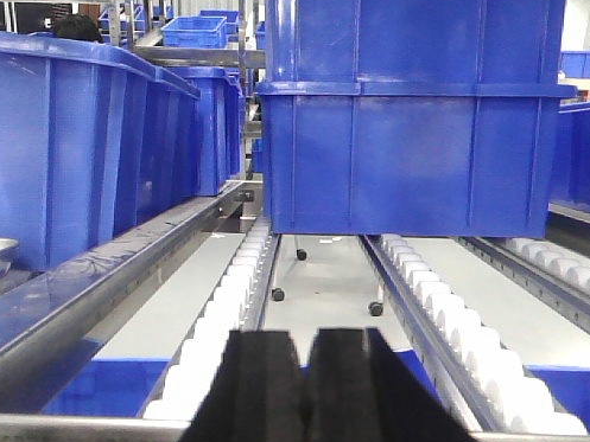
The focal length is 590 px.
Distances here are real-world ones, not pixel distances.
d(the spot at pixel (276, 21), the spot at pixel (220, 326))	0.39m
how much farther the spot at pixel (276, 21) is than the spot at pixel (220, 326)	0.27m
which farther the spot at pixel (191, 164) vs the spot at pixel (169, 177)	the spot at pixel (191, 164)
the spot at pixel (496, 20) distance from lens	0.61m
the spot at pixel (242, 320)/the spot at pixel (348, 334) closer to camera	the spot at pixel (348, 334)
